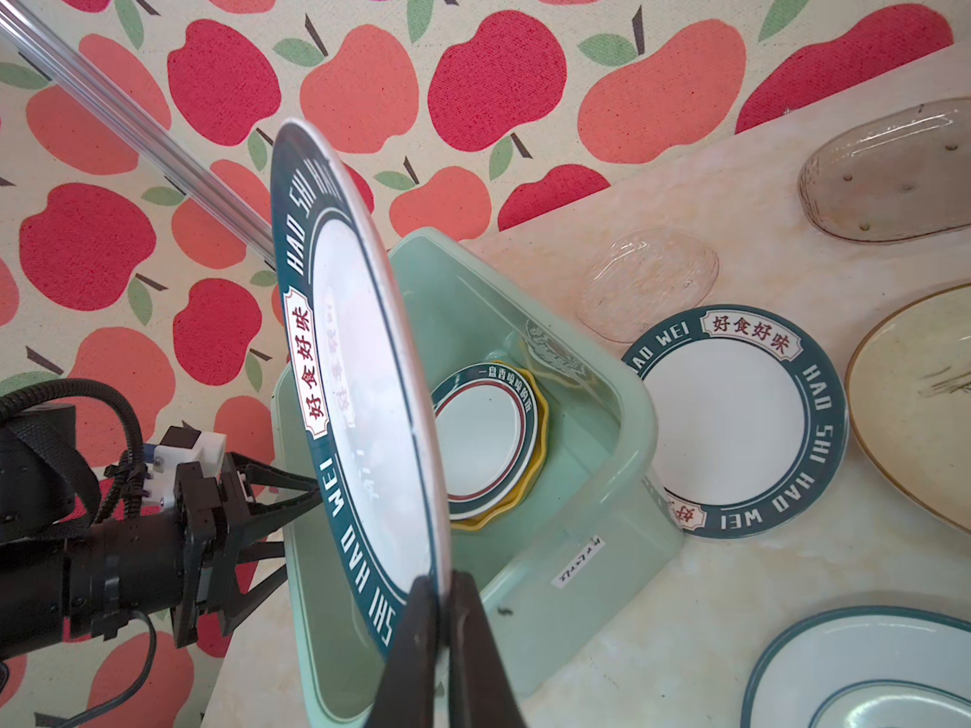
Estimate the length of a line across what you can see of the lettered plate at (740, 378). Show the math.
Real span ~ 19.1 cm
Edge pixels: (713, 305), (775, 525)
Span in the image = sqrt((775 - 713)**2 + (525 - 305)**2) = 229 px
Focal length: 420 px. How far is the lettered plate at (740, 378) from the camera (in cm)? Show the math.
Depth = focal length * real span / span in the image = 420 * 19.1 / 229 = 35.0 cm
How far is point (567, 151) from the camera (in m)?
0.595
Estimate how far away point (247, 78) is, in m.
0.597
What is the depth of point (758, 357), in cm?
36.8
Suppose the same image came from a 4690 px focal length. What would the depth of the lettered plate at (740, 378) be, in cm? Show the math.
Depth = focal length * real span / span in the image = 4690 * 19.1 / 229 = 391.2 cm
